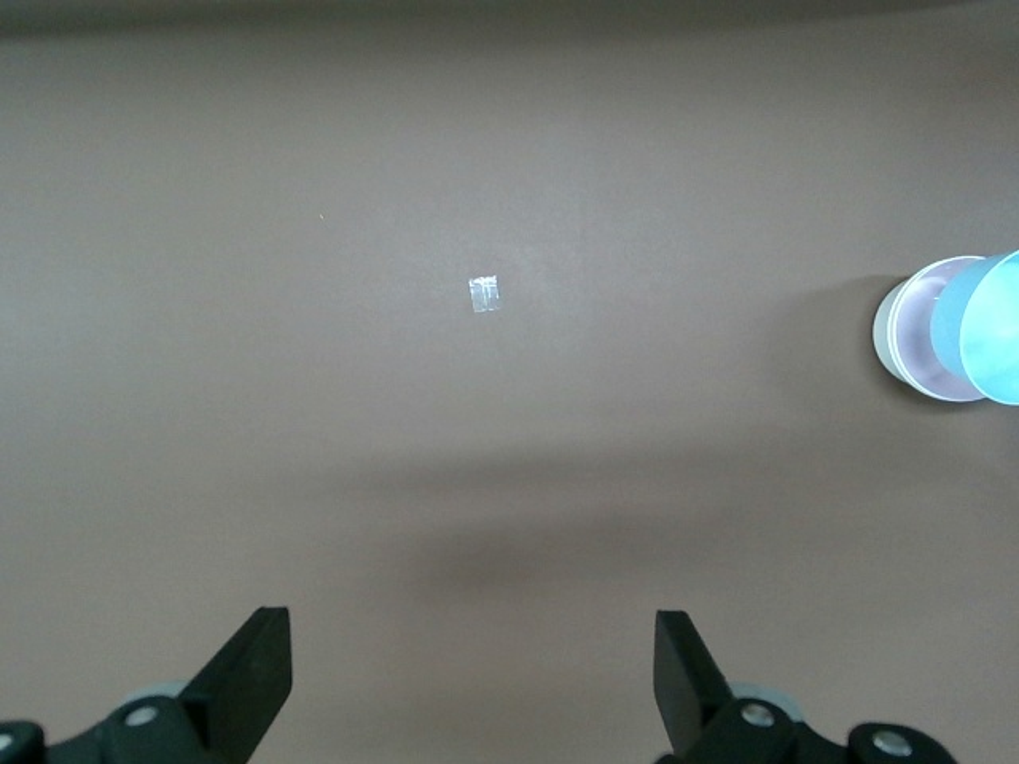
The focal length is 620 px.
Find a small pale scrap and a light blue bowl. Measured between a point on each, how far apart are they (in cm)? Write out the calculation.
Small pale scrap: at (486, 301), depth: about 55.4 cm
Light blue bowl: at (975, 322), depth: about 42.2 cm
Difference in the image plane: about 34.5 cm
Depth difference = 55.4 - 42.2 = 13.2 cm
Total distance = sqrt(difference in the image plane^2 + depth difference^2) = sqrt(34.5^2 + 13.2^2) = 36.9 cm
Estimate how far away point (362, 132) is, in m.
0.546
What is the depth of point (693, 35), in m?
0.535
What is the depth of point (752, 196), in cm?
54.4
